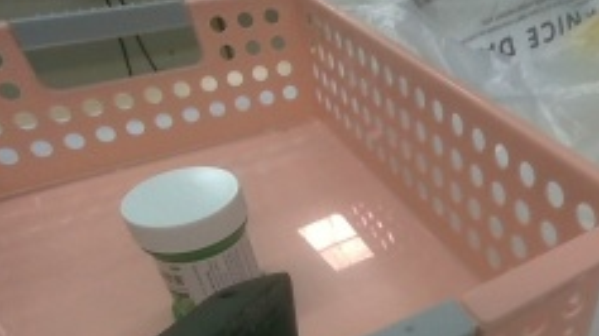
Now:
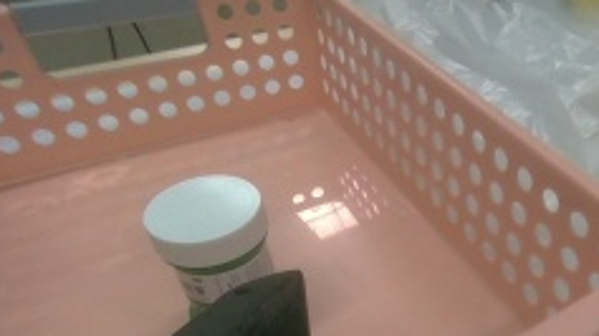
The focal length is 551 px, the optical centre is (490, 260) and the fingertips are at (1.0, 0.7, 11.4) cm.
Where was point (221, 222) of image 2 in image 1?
[199, 206]
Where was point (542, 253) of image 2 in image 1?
[522, 232]
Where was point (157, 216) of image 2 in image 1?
[135, 203]
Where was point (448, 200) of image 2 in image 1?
[434, 192]
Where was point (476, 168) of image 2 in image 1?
[456, 152]
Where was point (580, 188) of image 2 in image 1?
[554, 156]
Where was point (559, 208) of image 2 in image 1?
[536, 180]
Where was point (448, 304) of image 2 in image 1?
[434, 294]
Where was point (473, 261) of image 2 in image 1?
[460, 252]
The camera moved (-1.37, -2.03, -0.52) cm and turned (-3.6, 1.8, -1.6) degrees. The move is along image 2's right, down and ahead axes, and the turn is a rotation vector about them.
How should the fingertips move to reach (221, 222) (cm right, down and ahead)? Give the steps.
In image 1: (199, 206)
Lens distortion: small
Without the rotation = (199, 206) rotated by (3.6, -1.8, 1.6) degrees = (176, 161)
Parallax in y = 161 - 222 = -61 px
Pixels from centre = 161 - 260 = -99 px
Depth = (focal length * move down - pixels from centre * move ahead) / parallax = (551 * (-2.03) - (-99) * (-0.52)) / (-61) = (-1118.53 - 51.48) / (-61) = -1170.01 / (-61) = 19.2 cm
Right of the camera = (x - centre x) * depth / focal length = (221 - 490) * 19.2 / 551 = -9.4 cm
Down from the camera = (y - centre y) * depth / focal length = (222 - 260) * 19.2 / 551 = -1.3 cm
Offset = (right, down, depth) - fingertips = (-9.4, -1.3, 19.2) - (1.0, 0.7, 11.4) = (-10.4, -2.0, 7.8) cm
Is that point where the fingertips would close? no
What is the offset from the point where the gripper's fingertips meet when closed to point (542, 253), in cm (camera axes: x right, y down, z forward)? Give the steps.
In image 1: (522, 232)
Lens distortion: small
Without the rotation = (522, 232) rotated by (3.6, -1.8, 1.6) degrees = (506, 198)
Parallax in y = 198 - 253 = -55 px
Pixels from centre = 198 - 260 = -62 px
Depth = (focal length * move down - pixels from centre * move ahead) / parallax = (551 * (-2.03) - (-62) * (-0.52)) / (-55) = (-1118.53 - 32.24) / (-55) = -1150.77 / (-55) = 20.9 cm
Right of the camera = (x - centre x) * depth / focal length = (542 - 490) * 20.9 / 551 = 2.0 cm
Down from the camera = (y - centre y) * depth / focal length = (253 - 260) * 20.9 / 551 = -0.3 cm
Offset = (right, down, depth) - fingertips = (2.0, -0.3, 20.9) - (1.0, 0.7, 11.4) = (1.0, -1.0, 9.5) cm
Is that point where the fingertips would close? no
